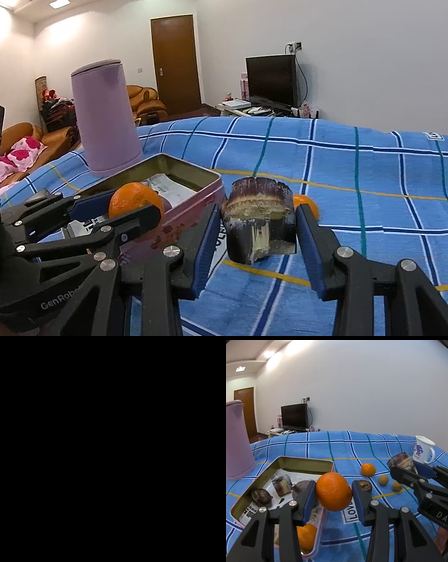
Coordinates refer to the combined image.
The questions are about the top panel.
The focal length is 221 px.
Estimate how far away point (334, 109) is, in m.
1.55
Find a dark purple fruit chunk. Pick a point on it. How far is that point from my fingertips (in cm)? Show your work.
Where the fingertips would meet: pixel (258, 213), depth ≈ 12.9 cm
Dark purple fruit chunk: pixel (260, 221), depth ≈ 10.0 cm
Ahead = object depth − fingertip depth = 10.0 − 12.9 = -2.9 cm
Right of the fingertips ≈ 0.1 cm
Down from the fingertips ≈ -0.4 cm
Total distance = √(ahead² + right² + down²) = √((-2.9)² + 0.1² + (-0.4)²) = 2.9 cm
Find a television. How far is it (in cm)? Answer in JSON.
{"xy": [272, 81], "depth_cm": 193.2}
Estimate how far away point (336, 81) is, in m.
1.47
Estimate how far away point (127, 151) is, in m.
0.40
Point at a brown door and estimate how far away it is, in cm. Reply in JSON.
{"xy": [176, 63], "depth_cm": 390.0}
